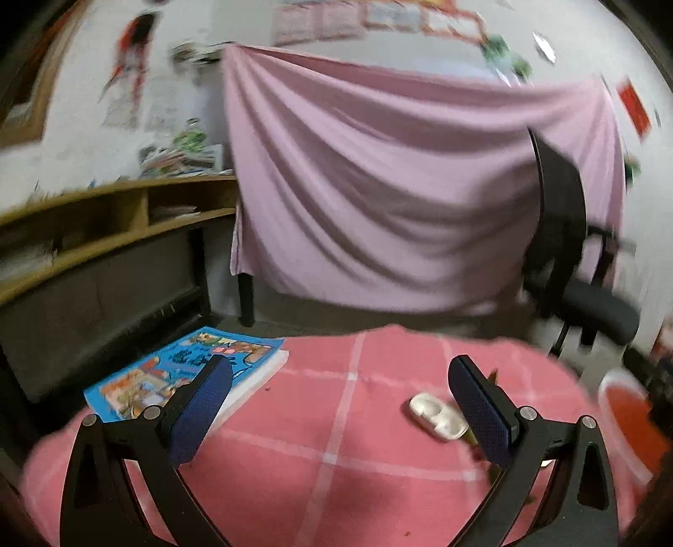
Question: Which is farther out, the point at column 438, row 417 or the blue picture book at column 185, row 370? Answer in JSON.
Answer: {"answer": "blue picture book"}

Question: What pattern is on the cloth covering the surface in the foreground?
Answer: It has pale lines that cross to make large squares.

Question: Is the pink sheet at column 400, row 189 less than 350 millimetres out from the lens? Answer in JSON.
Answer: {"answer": false}

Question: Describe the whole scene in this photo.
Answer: A robot or hand-held gripper's two dark fingers reach over a surface covered in pink cloth, with a colourful book on the left and a small pale object on the right. Behind it, a large pink cloth hangs down, with a black office chair to its right and a cluttered wooden shelf to its left. The pale walls have papers and decorations on them.

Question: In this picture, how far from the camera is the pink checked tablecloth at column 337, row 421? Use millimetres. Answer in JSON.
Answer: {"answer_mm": 185}

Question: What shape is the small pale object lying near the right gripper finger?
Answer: Oblong with rounded ends

